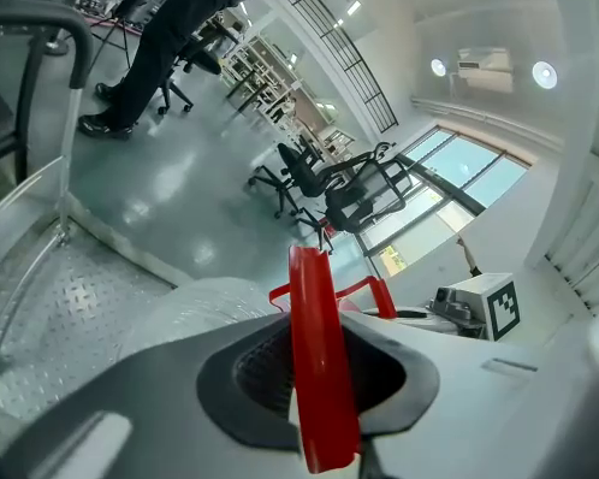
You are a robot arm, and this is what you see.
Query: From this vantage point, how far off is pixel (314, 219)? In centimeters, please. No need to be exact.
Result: about 209 centimeters
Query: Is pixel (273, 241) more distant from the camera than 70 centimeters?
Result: yep
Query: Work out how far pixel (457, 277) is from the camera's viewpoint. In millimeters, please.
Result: about 2321 millimeters
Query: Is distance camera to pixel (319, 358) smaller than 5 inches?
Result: yep
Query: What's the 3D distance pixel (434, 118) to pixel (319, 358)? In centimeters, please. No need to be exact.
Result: about 728 centimeters
